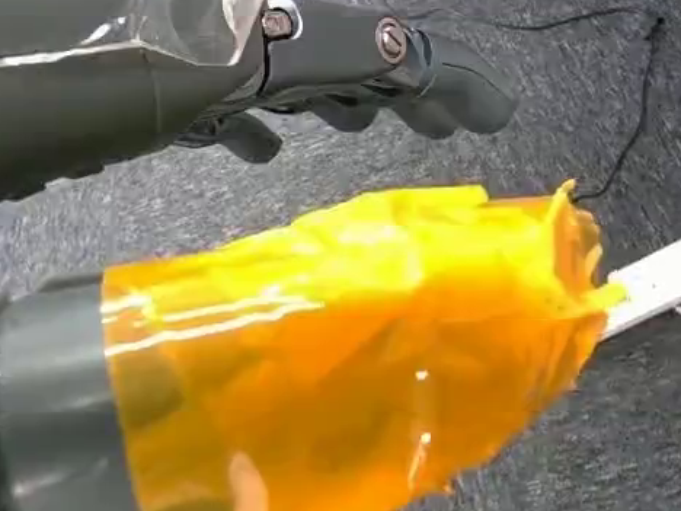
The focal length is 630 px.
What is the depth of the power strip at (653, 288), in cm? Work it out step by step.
True size ≈ 6.8 cm
Edge pixels: (640, 260), (664, 310)
Size in the image = √((664 - 640)² + (310 - 260)²) = 55 px
Distance from the camera = focal length × true size / size in the image = 630 × 6.8 / 55 = 77.9 cm
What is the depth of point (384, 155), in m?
1.081
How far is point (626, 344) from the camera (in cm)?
76.0
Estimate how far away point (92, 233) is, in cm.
121.4
